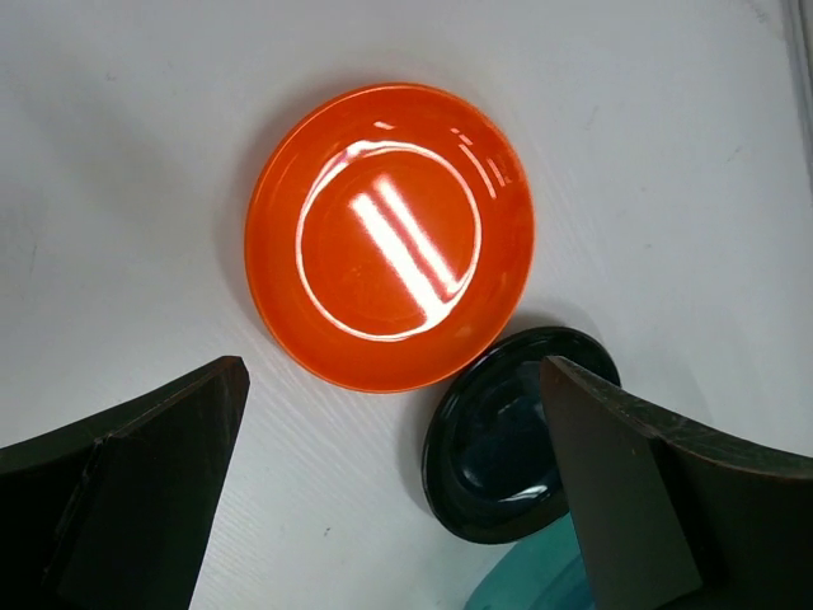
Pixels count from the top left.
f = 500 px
(1) To bring the orange plate near 390,221 over to the black plate near 492,483, does the robot need to move it down or up in the image?
Solution: down
(2) Would going 10 inches forward leave the gripper's fingertips short of the orange plate near 390,221? Write 1 for yes and 0 for no.
Solution: 0
(3) Need to move the gripper toward the black plate near 492,483 — which way sideways should it go?
Solution: right
